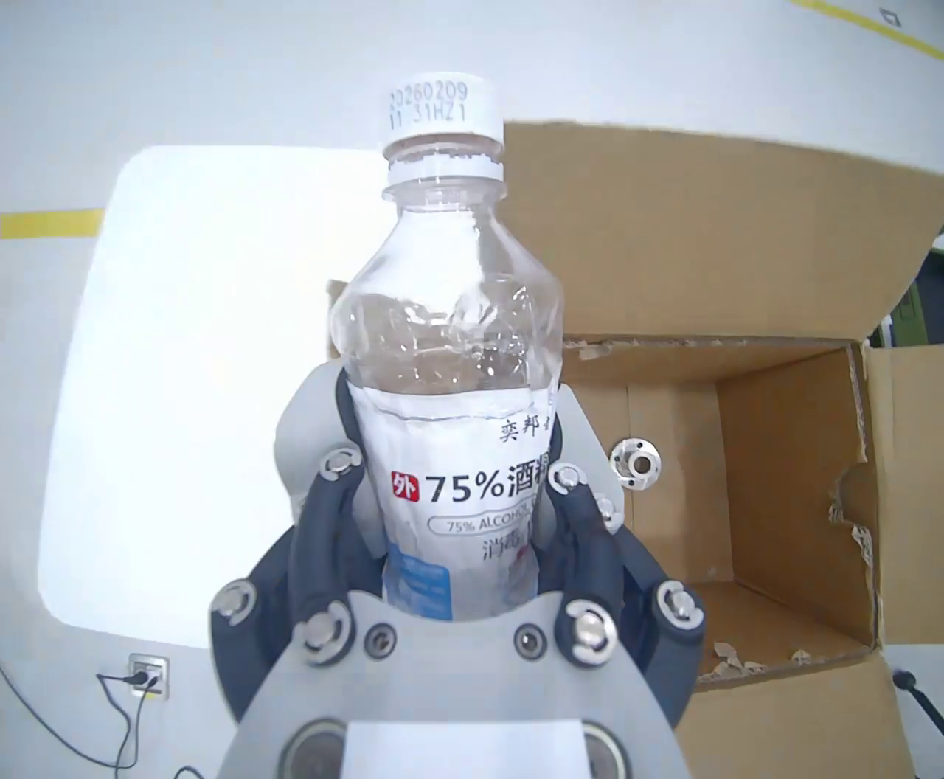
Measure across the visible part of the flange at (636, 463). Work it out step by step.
Actual span ≈ 5.9 cm
Opposite edges: (623, 439), (649, 487)
Span in the image = sqrt((649 - 623)^2 + (487 - 439)^2) = 55 px
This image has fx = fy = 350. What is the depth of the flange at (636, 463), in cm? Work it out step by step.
Distance from the camera = focal length * actual span / span in the image = 350 * 5.9 / 55 = 37.5 cm
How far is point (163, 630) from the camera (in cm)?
35.0
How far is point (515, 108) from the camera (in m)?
0.48
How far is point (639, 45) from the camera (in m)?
0.51
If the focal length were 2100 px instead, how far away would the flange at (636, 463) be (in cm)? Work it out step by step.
Distance from the camera = focal length * actual span / span in the image = 2100 * 5.9 / 55 = 225.3 cm
